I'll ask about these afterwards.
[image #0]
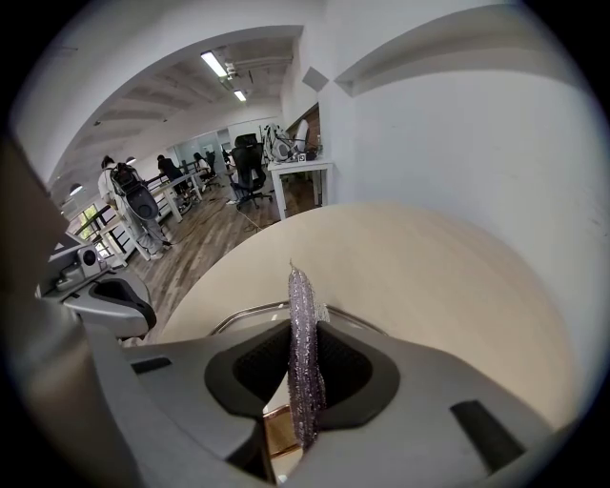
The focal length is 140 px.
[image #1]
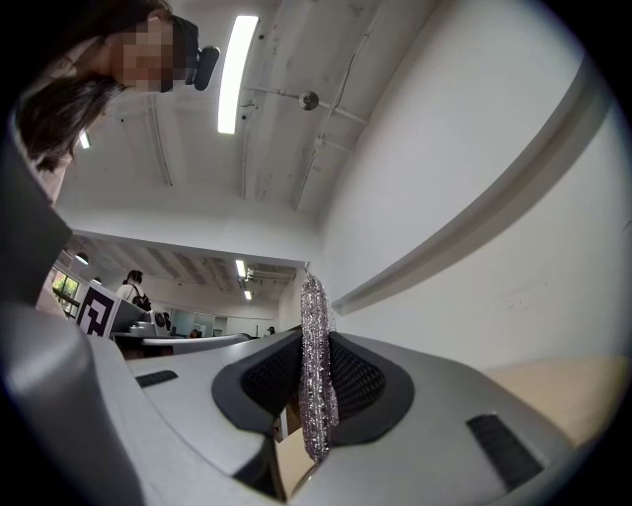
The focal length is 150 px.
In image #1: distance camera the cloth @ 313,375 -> 8.3 centimetres
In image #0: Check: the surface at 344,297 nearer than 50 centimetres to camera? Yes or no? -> yes
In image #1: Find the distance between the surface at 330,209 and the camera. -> 211.9 centimetres
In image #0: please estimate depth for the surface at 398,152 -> 68.8 centimetres
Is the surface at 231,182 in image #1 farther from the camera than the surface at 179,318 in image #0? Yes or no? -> yes
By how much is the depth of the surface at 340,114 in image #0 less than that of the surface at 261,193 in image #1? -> 137.0 centimetres
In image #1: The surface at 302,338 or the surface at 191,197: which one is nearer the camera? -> the surface at 302,338
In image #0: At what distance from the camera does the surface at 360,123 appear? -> 93.3 centimetres
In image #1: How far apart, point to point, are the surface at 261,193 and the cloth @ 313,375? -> 273.5 centimetres
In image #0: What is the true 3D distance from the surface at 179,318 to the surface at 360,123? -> 152.2 centimetres
